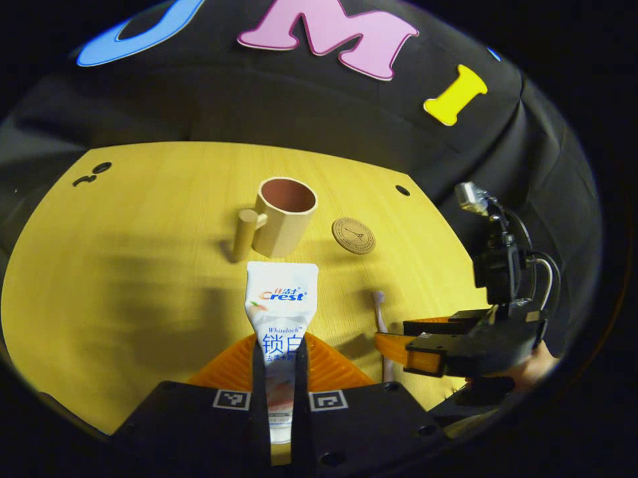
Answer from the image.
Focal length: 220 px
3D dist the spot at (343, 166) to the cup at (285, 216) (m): 0.410
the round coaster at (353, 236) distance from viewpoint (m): 0.389
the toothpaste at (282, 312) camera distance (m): 0.122
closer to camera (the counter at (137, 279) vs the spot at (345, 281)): counter at (137, 279)
